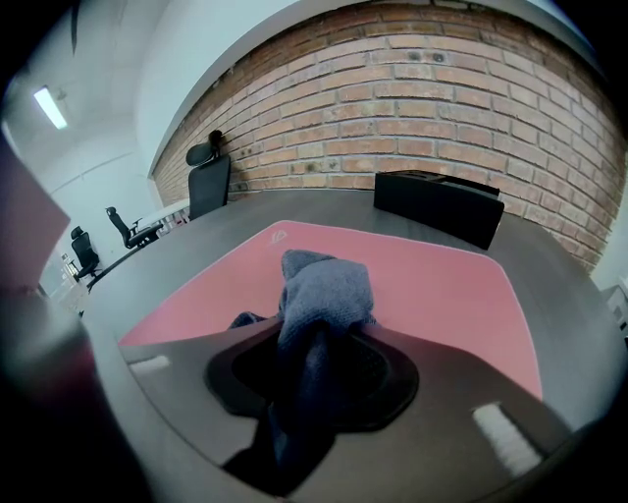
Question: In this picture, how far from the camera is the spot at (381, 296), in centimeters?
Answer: 13 cm

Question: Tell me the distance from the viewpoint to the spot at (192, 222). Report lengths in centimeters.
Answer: 44 cm

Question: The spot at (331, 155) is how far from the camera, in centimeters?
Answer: 49 cm

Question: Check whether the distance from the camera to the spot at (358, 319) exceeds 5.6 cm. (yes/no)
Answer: Yes

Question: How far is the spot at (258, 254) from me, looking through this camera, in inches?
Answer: 9 in

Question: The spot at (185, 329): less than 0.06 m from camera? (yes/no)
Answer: No

